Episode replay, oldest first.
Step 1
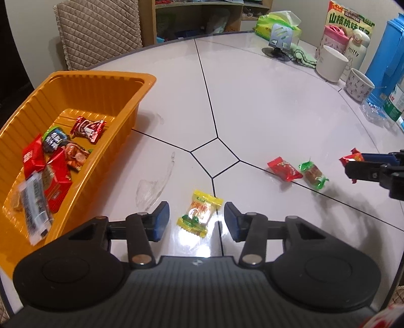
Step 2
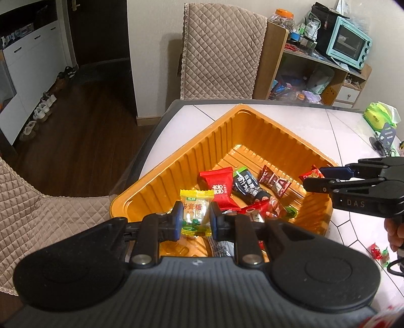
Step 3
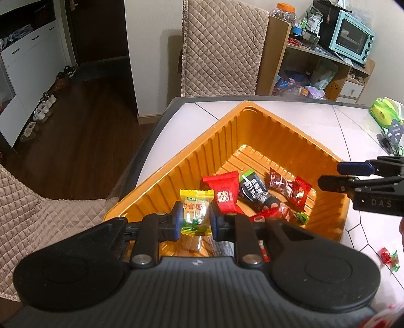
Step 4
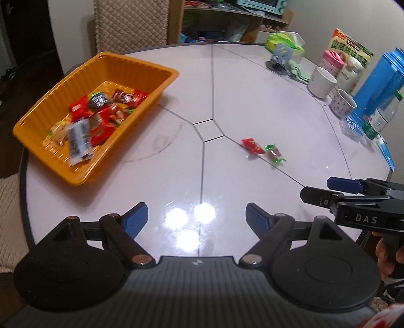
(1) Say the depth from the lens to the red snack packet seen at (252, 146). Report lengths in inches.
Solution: 12.9 inches
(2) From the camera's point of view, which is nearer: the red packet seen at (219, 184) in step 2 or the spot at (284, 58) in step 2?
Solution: The red packet seen at (219, 184) in step 2
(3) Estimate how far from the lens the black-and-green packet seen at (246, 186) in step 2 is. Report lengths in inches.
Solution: 10.4 inches
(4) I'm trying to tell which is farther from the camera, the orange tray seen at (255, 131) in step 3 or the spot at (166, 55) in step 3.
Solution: The spot at (166, 55) in step 3
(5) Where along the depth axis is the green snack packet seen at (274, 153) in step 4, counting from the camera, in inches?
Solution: 12.9 inches
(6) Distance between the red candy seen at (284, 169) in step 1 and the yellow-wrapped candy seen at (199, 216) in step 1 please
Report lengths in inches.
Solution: 4.5 inches
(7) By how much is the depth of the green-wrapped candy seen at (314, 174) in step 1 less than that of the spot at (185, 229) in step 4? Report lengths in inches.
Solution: 1.8 inches
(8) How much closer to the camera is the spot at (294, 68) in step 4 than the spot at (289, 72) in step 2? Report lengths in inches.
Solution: 26.4 inches
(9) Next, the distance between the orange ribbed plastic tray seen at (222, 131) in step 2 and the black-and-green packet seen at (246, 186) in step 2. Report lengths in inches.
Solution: 3.5 inches
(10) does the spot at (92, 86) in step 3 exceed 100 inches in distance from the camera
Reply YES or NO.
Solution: NO
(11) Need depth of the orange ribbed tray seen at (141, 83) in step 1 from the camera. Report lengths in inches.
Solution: 8.5 inches
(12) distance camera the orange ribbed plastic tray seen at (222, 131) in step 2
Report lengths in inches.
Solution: 11.1 inches
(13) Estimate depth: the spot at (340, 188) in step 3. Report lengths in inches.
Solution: 6.3 inches
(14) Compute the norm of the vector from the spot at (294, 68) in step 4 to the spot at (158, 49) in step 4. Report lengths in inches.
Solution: 17.9 inches
